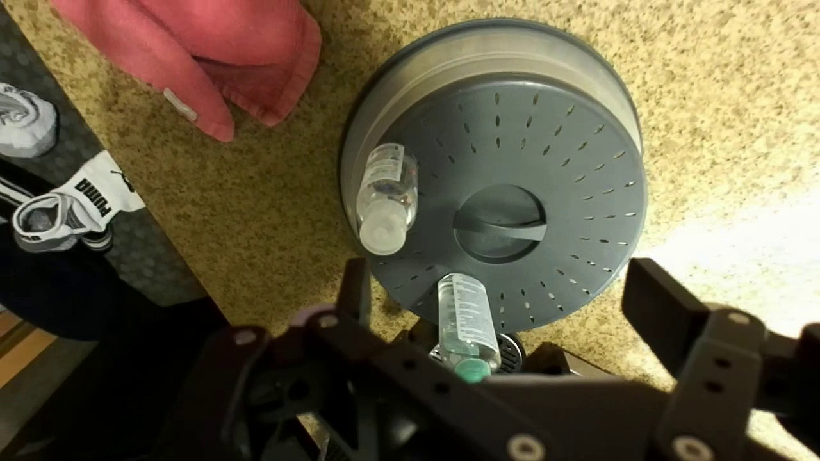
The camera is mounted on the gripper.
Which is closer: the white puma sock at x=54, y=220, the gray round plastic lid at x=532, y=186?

The gray round plastic lid.

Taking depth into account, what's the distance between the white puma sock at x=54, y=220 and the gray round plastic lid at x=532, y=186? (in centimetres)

57.9 cm.

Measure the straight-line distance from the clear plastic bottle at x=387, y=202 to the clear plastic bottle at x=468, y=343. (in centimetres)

10.9 cm.

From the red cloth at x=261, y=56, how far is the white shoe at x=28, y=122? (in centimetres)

36.6 cm.

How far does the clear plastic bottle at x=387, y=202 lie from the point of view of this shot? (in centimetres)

24.8 cm.

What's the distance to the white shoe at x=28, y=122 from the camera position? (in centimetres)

52.7 cm.

